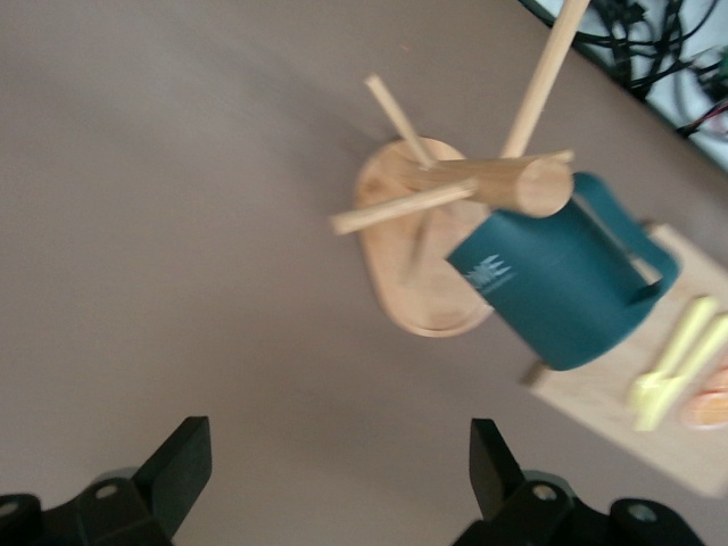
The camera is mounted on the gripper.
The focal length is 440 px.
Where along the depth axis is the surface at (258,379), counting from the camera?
about 49.7 centimeters
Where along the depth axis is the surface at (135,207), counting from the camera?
about 43.9 centimeters
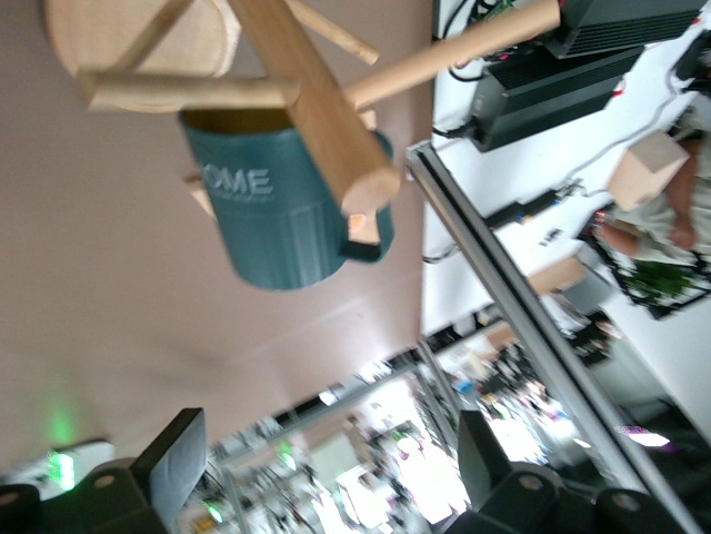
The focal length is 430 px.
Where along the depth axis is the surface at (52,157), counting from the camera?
about 40.5 centimeters
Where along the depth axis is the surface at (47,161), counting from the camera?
about 40.7 centimeters
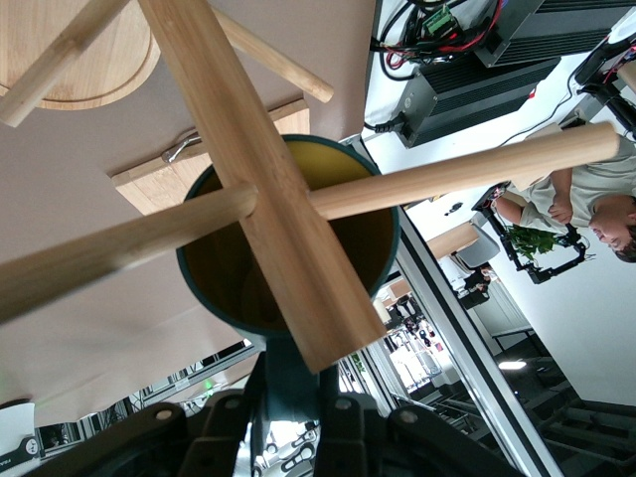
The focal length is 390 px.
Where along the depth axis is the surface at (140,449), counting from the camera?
about 9.8 centimeters
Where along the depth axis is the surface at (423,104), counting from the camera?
about 54.6 centimeters
